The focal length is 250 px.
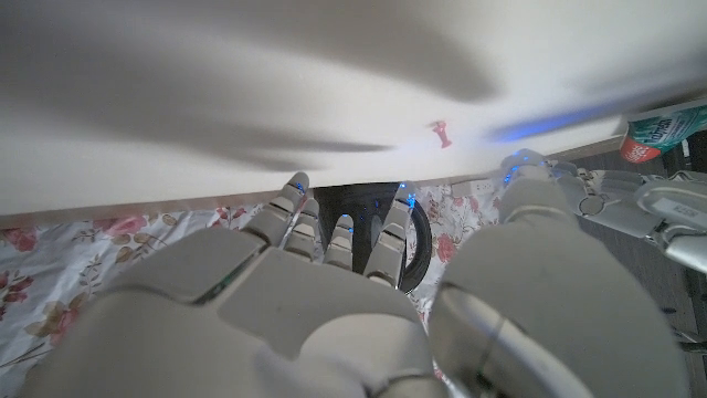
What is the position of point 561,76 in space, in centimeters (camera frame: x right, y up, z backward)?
(10.4, 6.2, -12.6)

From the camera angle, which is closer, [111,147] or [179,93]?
[179,93]

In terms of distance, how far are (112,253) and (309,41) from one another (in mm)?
491

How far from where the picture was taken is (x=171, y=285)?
55 mm

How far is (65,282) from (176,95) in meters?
0.466

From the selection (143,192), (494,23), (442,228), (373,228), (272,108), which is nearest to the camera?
(494,23)

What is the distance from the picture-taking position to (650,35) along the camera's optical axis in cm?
10.4

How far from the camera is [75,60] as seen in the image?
0.215ft

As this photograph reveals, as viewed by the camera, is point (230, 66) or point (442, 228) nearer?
point (230, 66)

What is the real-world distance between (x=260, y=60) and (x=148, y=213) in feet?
1.468

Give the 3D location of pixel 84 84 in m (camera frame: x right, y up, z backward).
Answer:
(-0.081, 0.034, -0.073)

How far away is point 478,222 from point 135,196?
36.78 inches

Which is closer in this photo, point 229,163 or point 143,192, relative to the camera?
point 229,163

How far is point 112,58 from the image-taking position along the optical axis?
0.067 metres

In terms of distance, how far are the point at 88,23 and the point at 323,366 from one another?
0.090 meters

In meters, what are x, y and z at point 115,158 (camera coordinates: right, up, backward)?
(-0.121, 0.023, -0.123)

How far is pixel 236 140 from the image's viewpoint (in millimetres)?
130

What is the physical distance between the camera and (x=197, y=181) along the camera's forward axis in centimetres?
18.6

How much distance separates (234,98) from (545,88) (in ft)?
0.515

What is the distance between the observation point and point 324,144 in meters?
0.157

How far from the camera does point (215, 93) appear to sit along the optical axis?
0.289ft

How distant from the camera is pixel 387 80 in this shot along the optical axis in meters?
0.101

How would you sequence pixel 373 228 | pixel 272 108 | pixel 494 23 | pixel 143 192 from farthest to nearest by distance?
pixel 373 228, pixel 143 192, pixel 272 108, pixel 494 23
